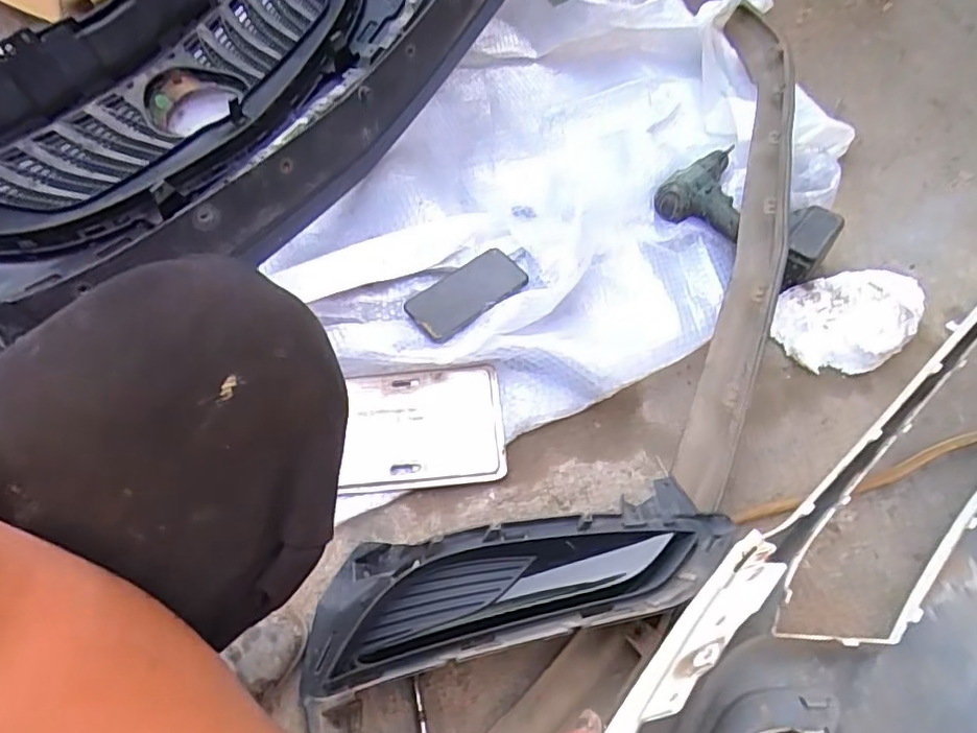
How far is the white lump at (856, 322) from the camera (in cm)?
78.2
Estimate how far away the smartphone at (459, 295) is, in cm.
81.0
